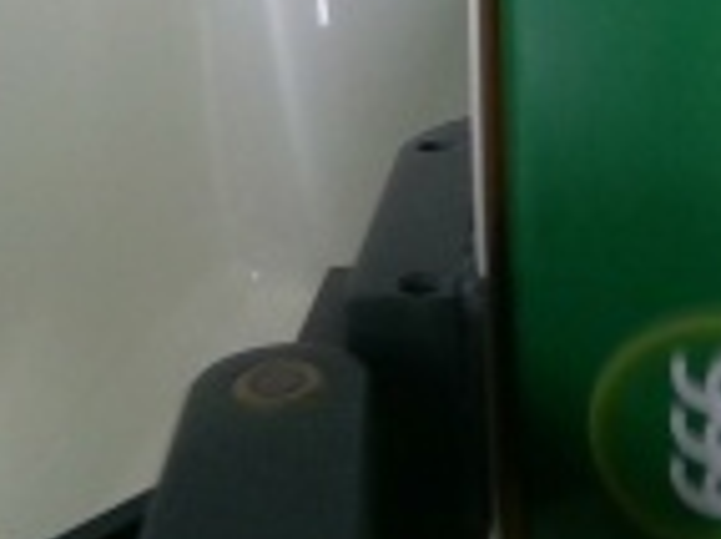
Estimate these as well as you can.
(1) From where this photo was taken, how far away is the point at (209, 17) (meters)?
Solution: 0.211 metres
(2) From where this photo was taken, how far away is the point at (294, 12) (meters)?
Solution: 0.208 metres
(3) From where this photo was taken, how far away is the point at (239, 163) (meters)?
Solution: 0.220 metres
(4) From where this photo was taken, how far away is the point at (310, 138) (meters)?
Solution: 0.216 metres
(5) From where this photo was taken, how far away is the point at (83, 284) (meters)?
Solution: 0.234 metres
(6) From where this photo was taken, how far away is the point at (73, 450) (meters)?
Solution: 0.249 metres
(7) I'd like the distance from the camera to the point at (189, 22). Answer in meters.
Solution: 0.212 metres
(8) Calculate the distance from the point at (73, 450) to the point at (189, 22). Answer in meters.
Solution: 0.095 metres
